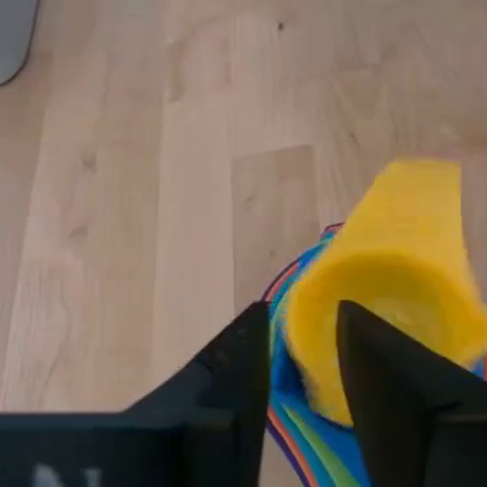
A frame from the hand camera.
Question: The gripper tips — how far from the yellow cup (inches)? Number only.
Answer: 1.5

